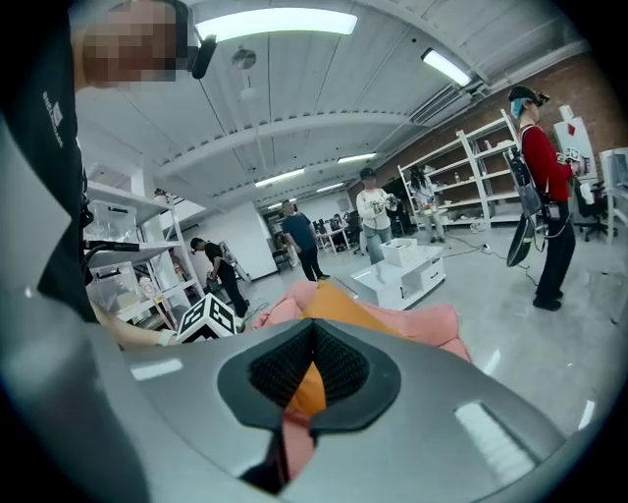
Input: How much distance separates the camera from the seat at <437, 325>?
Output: approximately 46.5 cm
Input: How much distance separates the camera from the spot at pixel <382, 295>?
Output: approximately 122.3 cm
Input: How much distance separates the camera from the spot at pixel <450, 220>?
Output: approximately 269.7 cm
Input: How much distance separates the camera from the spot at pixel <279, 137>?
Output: approximately 231.2 cm
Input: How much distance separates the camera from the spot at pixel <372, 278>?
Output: approximately 140.7 cm
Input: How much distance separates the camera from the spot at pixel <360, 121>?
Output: approximately 218.8 cm
